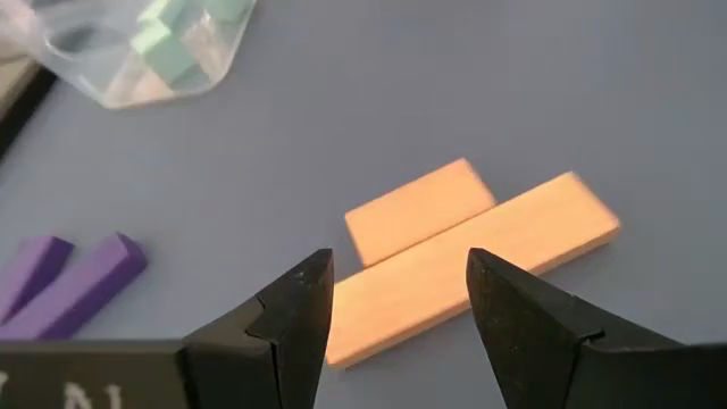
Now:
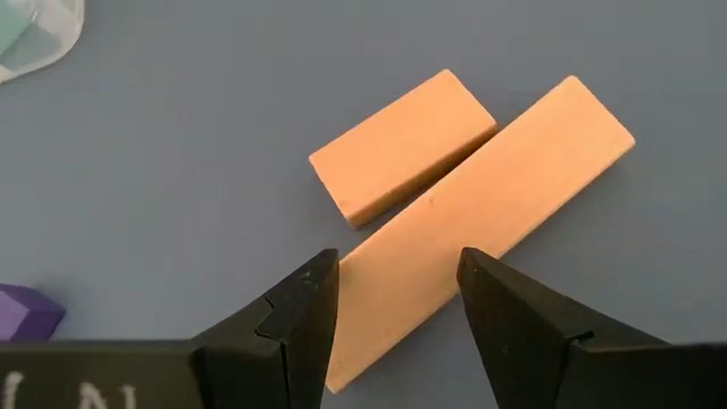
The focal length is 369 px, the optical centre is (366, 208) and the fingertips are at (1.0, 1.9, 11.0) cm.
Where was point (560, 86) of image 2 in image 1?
[558, 178]
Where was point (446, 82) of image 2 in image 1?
[461, 167]
